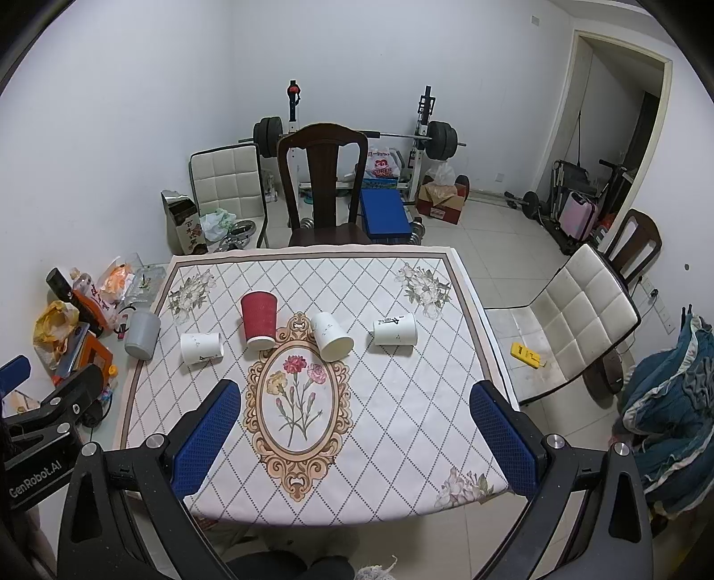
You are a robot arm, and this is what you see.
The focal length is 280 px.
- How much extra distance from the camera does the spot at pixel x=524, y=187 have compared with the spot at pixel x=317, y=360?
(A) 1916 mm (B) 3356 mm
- A
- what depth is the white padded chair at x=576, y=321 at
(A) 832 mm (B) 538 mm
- A
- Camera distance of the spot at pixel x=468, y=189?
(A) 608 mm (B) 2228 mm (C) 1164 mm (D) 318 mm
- B
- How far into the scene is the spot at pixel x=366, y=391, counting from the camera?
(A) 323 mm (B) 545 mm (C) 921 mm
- B
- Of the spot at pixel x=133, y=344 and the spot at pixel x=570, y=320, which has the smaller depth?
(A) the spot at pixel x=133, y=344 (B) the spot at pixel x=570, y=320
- A
